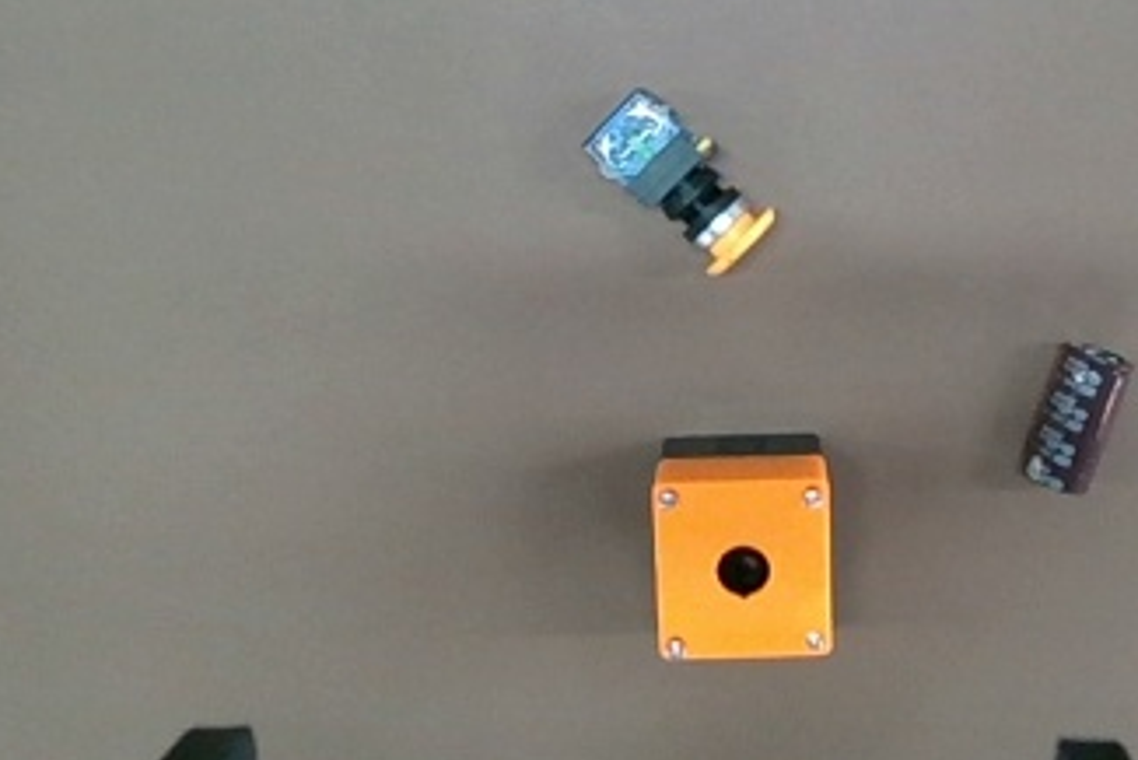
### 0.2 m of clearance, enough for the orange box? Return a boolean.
true

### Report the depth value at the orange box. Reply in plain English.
Around 0.552 m.

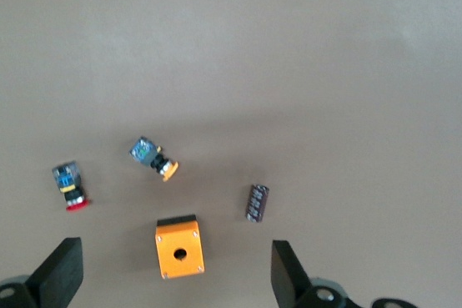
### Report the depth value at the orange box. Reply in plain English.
Around 0.529 m.

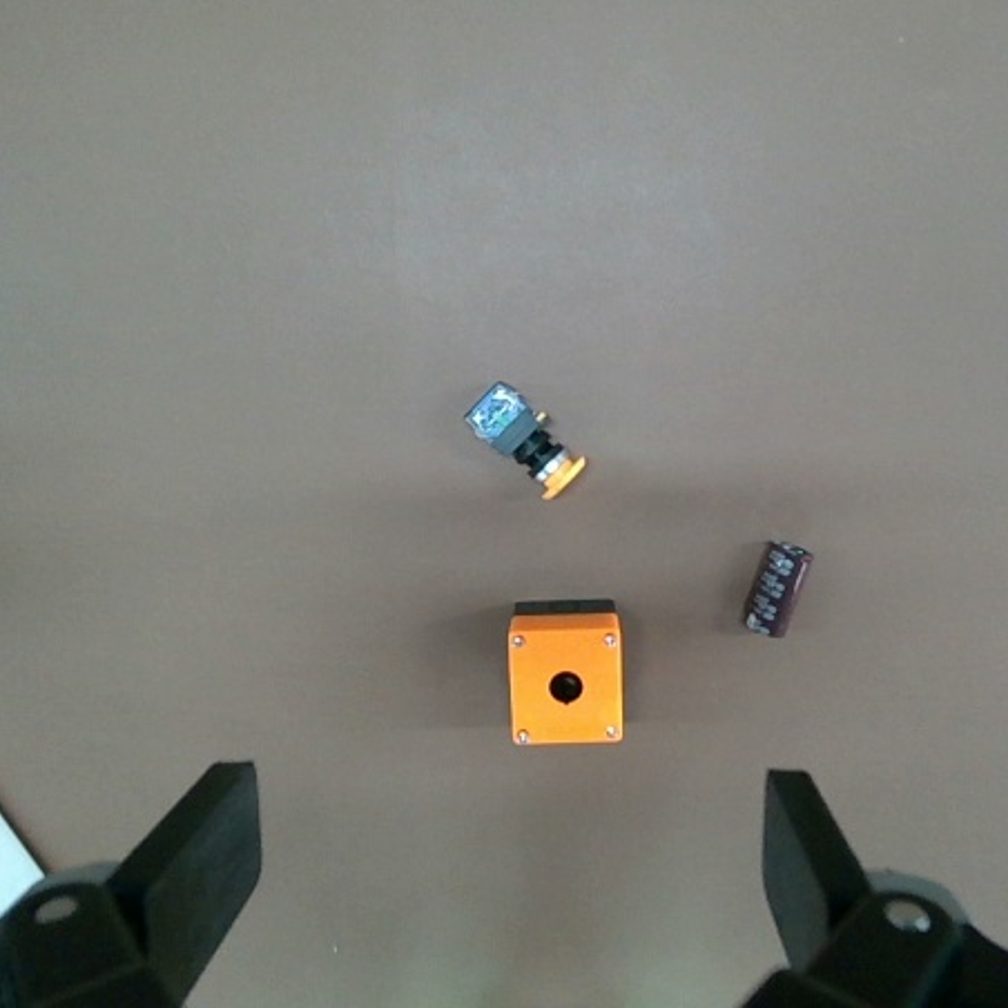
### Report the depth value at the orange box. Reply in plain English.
Around 0.554 m.

